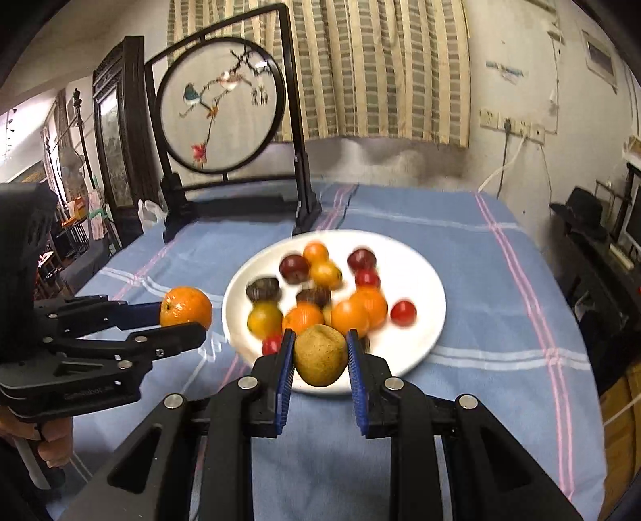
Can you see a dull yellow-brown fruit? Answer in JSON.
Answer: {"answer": true}
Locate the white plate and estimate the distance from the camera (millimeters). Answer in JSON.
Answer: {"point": [425, 289], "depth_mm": 276}
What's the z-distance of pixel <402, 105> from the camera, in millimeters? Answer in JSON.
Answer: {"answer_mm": 808}
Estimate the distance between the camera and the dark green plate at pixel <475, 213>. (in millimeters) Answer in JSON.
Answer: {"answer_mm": null}
